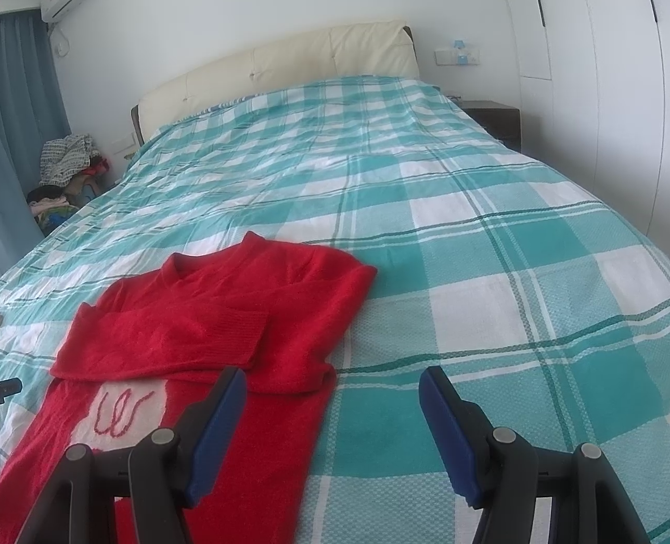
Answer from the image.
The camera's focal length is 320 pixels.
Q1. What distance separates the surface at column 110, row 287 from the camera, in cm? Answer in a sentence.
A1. The surface at column 110, row 287 lies at roughly 39.9 cm from the camera.

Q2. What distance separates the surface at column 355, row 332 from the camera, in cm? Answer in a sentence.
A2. Seen from the camera, the surface at column 355, row 332 lies at a depth of 26.5 cm.

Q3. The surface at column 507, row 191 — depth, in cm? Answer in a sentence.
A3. From the viewpoint of this photo, the surface at column 507, row 191 is 36.7 cm away.

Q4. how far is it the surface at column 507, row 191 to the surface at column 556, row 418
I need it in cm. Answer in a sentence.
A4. Taking depth into account, the surface at column 507, row 191 and the surface at column 556, row 418 are 30.4 cm apart.

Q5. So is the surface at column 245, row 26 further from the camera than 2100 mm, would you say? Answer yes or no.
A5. no

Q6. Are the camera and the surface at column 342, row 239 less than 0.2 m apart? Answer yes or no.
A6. no

